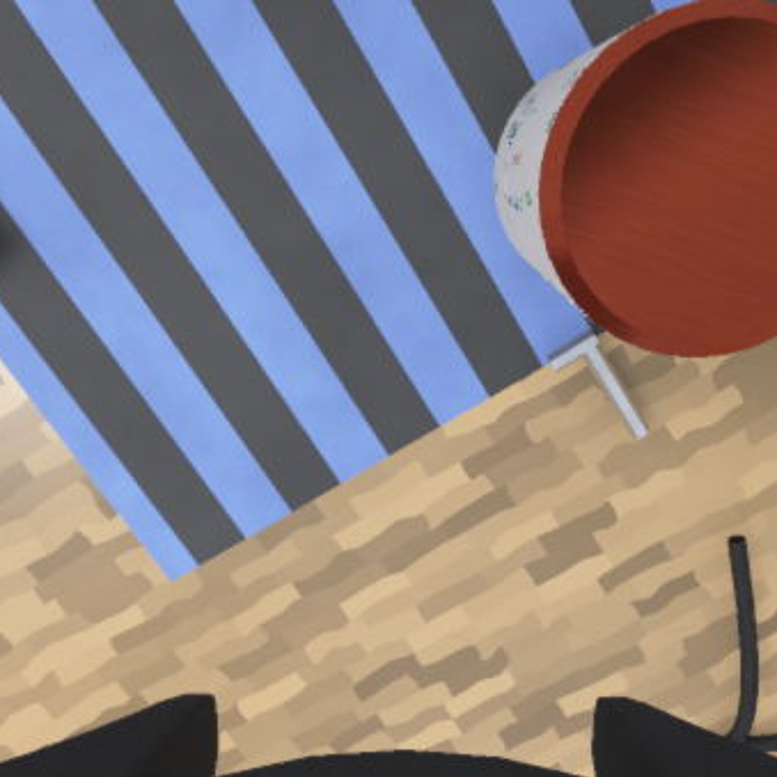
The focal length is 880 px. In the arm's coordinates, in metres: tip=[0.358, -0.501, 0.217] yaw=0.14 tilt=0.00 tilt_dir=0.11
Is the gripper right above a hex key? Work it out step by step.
Hex key: pixel (603, 377)
Going straight down, the gripper lands at: (406, 379)
Offset right in the image ≈ 0.068 m
Offset up in the image ≈ 0.004 m
Image right, in the arm's axes = (cos(yaw), sin(yaw)) = (cos(0.14), sin(0.14)) = (0.990, 0.140)
Image up, in the arm's axes = (-sin(yaw), cos(yaw)) = (-0.140, 0.990)
Move = offset right × image right + offset up × image up = 0.068 × (0.990, 0.140) + 0.004 × (-0.140, 0.990) = (0.067, 0.013) m
Goal = tip + move = (0.358, -0.501) + (0.067, 0.013) = (0.425, -0.488) m
Distance to move = √(0.067² + 0.013²) = 0.068 m
Lined up (within 0.02 m)? 0.068 ≥ 0.02, so no
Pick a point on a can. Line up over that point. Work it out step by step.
Can: pixel (697, 177)
Going straight down, the gripper lands at: (406, 379)
Offset right in the image ≈ 0.061 m
Offset up in the image ≈ 0.072 m
Image right, in the arm's axes = (cos(yaw), sin(yaw)) = (cos(0.14), sin(0.14)) = (0.990, 0.140)
Image up, in the arm's axes = (-sin(yaw), cos(yaw)) = (-0.140, 0.990)
Move = offset right × image right + offset up × image up = 0.061 × (0.990, 0.140) + 0.072 × (-0.140, 0.990) = (0.050, 0.080) m
Goal = tip + move = (0.358, -0.501) + (0.050, 0.080) = (0.408, -0.421) m
Distance to move = √(0.050² + 0.080²) = 0.094 m
Lined up already (within 0.02 m)? 0.094 ≥ 0.02, so no
